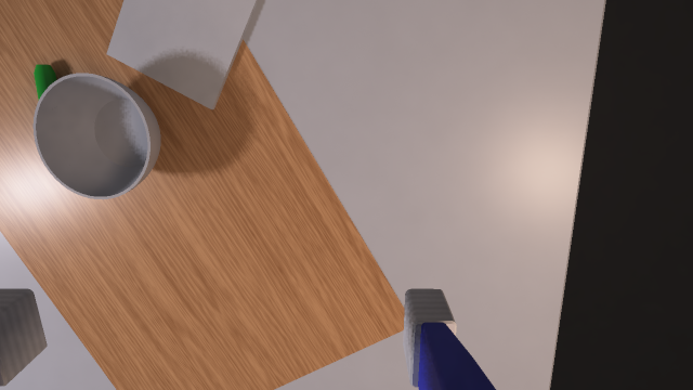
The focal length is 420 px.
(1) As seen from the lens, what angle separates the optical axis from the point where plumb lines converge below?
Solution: 15 degrees.
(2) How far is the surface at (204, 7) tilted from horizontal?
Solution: 0 degrees.
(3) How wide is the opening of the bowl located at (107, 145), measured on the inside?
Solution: 9.2 cm.
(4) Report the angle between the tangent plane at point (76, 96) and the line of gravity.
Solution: 23 degrees.
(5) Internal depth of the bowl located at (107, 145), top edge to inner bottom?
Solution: 4.2 cm.
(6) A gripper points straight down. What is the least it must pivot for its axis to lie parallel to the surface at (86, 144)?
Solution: 32 degrees.
